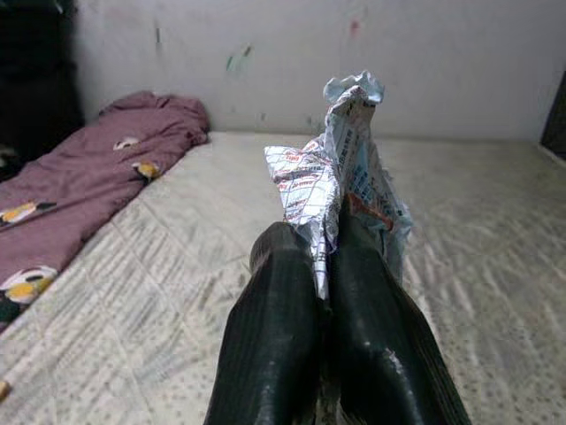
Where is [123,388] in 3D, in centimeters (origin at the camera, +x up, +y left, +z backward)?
(-24.5, 21.9, -49.9)

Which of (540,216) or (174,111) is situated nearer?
(540,216)

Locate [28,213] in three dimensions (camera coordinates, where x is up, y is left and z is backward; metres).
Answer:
(-0.006, 0.604, -0.858)

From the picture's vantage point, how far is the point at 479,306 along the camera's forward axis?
620 millimetres

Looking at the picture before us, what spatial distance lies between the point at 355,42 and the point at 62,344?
3.890ft

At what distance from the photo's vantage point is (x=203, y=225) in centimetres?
85.0

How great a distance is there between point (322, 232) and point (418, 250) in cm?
73.9

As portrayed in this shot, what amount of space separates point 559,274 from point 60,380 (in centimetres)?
87.5

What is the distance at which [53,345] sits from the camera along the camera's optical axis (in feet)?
1.850

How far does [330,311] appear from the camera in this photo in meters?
0.066

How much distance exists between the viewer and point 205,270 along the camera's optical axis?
708 mm

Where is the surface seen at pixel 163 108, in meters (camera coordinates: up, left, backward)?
(0.386, 0.446, -1.350)

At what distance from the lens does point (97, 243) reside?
2.611 ft

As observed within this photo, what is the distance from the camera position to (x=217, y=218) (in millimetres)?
875

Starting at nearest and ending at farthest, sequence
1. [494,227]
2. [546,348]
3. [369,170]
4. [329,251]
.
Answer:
1. [329,251]
2. [369,170]
3. [546,348]
4. [494,227]

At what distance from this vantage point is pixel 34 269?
2.273 feet

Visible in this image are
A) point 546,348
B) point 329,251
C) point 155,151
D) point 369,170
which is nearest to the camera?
point 329,251

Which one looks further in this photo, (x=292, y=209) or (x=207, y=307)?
(x=207, y=307)

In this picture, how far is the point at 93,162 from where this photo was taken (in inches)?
42.78

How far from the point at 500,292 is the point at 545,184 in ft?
1.754

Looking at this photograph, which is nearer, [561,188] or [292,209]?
[292,209]

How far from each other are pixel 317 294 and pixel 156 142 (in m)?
1.232

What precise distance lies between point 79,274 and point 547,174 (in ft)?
4.101
